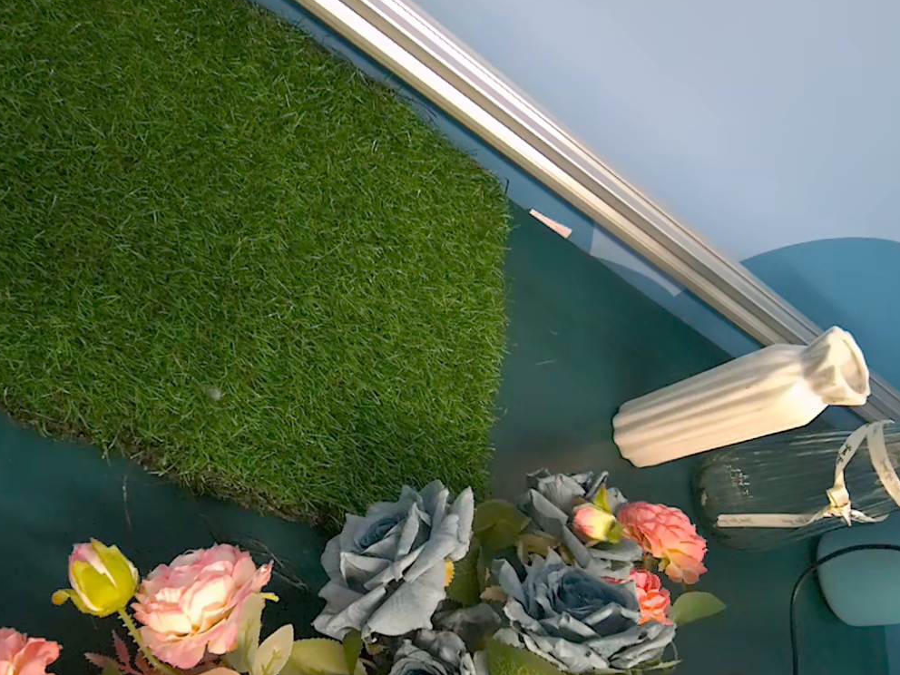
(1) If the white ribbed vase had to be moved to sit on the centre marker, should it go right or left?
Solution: left
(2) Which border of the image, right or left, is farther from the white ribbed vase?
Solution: left
